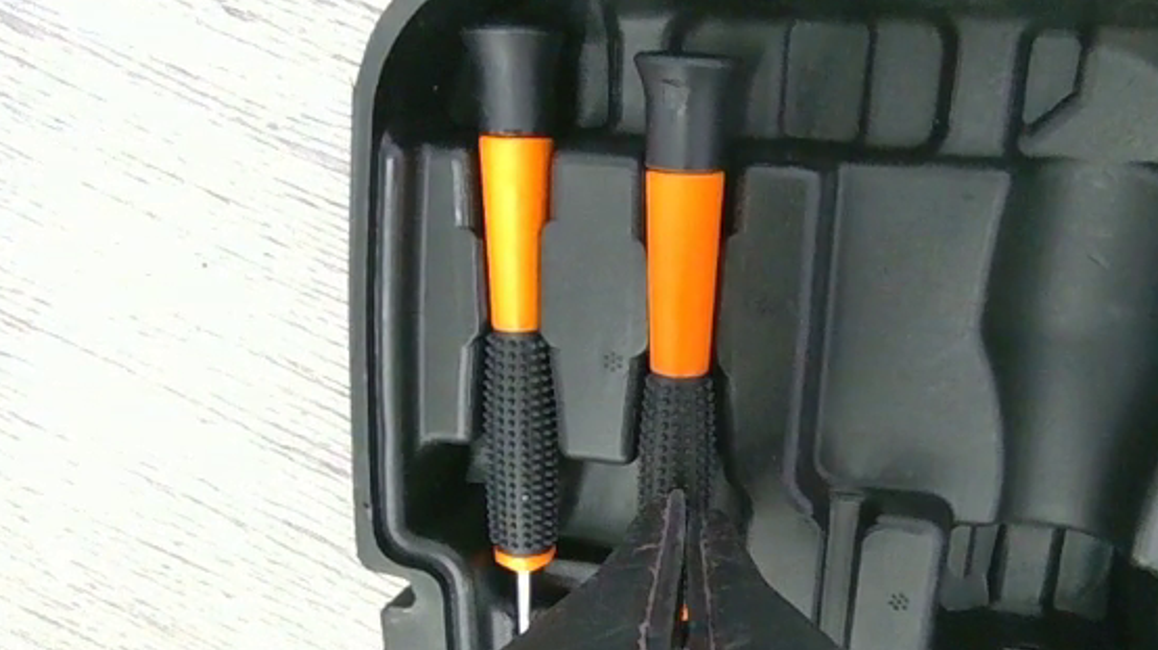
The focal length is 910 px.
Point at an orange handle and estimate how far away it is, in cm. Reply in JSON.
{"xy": [686, 195], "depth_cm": 13.2}
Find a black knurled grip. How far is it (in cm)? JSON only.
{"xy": [521, 410], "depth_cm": 15.6}
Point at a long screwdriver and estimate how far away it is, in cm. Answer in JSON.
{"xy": [515, 53], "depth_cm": 13.7}
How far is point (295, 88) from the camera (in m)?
0.174
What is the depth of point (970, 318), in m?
0.147
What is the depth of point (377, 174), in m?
0.142
